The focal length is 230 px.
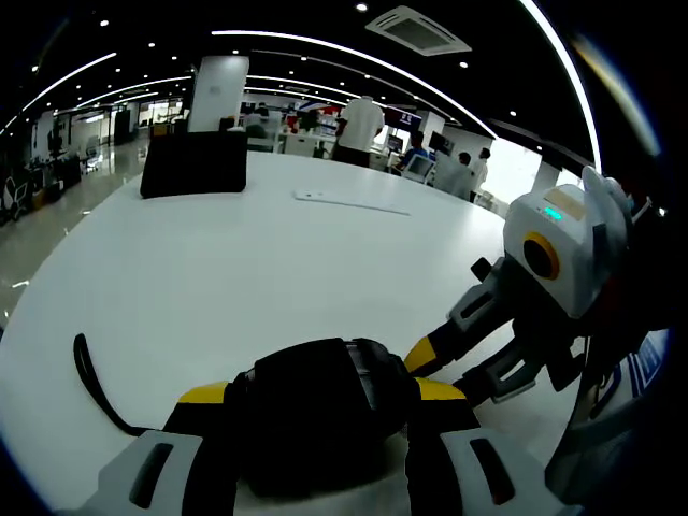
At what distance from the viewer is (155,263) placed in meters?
0.20

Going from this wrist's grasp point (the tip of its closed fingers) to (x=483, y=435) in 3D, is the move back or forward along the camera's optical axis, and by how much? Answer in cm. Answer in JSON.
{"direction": "back", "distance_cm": 6.9}

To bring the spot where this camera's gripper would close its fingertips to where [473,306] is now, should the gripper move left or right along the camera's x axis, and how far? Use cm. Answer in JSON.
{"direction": "right", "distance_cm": 10.3}

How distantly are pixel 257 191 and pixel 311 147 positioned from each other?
9.609ft

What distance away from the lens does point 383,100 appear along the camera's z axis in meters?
5.32

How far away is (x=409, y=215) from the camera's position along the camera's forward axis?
1.659 ft

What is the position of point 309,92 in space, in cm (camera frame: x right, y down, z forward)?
(-71.6, -513.8, 505.9)

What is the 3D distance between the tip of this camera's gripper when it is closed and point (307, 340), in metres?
0.07

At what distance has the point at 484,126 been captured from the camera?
4137 millimetres

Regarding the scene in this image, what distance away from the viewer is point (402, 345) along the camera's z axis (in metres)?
0.20

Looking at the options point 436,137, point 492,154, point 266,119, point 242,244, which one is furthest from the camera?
point 492,154

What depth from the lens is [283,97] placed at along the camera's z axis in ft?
16.34

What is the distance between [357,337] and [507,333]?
22.8cm

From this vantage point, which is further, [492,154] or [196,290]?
[492,154]

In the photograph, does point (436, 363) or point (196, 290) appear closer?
point (436, 363)

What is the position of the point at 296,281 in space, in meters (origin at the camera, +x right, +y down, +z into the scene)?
(-0.039, 0.009, 0.234)

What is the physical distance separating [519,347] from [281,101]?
7088 mm

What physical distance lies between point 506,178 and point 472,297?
6308 mm

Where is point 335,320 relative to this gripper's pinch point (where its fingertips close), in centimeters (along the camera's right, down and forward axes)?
(-0.2, -1.4, 8.8)

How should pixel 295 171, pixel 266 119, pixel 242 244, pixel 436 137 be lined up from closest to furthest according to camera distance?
pixel 242 244, pixel 295 171, pixel 266 119, pixel 436 137

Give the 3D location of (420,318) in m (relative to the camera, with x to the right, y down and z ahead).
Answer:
(0.094, 0.050, 0.231)

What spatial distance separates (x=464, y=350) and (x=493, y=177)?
6.54 meters

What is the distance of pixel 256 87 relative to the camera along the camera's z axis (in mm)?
4592

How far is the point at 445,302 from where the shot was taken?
0.27m

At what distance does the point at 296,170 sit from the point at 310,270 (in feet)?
1.52

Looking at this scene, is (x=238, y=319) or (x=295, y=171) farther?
(x=295, y=171)

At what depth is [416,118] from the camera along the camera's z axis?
4.18m
